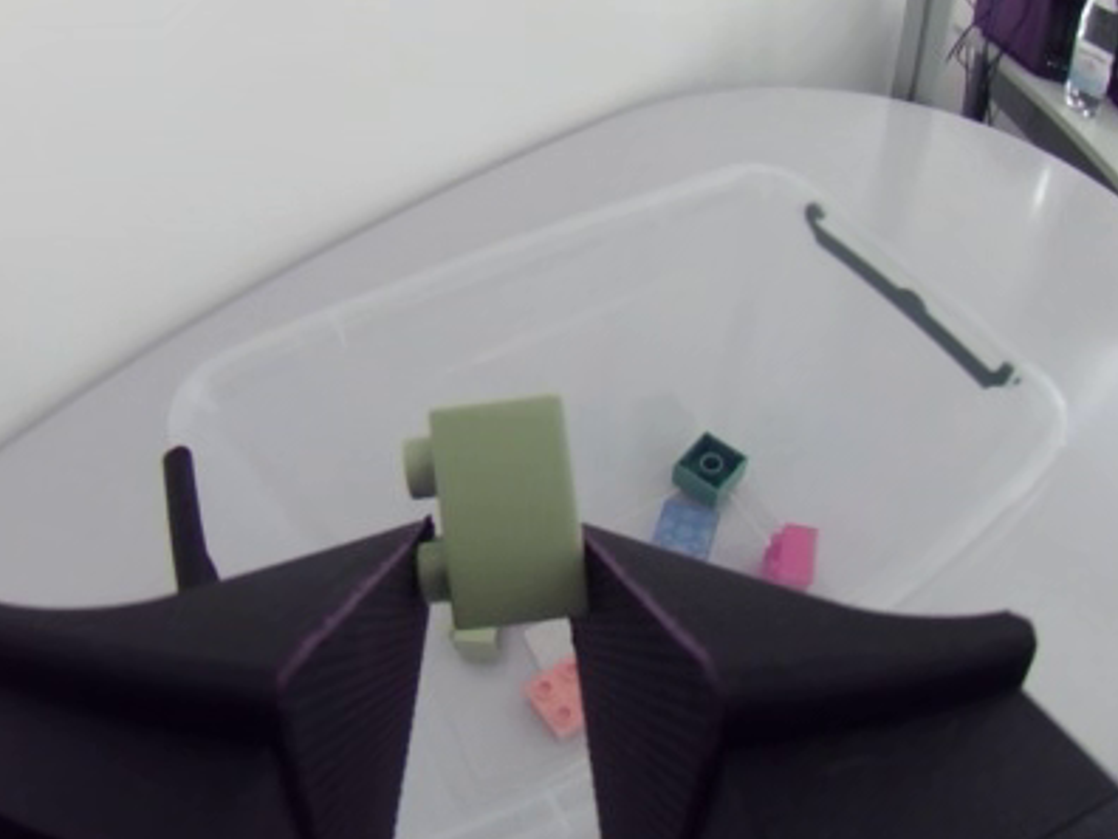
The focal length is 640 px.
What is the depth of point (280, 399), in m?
0.233
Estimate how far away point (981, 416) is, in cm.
20.0
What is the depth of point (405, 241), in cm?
56.8
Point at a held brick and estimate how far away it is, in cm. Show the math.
Position in the image: (503, 507)
Endpoints: (479, 406), (510, 621)
Size in pixels = √((510 - 479)² + (621 - 406)²) = 217 px
Real size ≈ 3.3 cm
Depth = focal length × real size / size in pixels = 640 × 3.3 / 217 = 9.7 cm
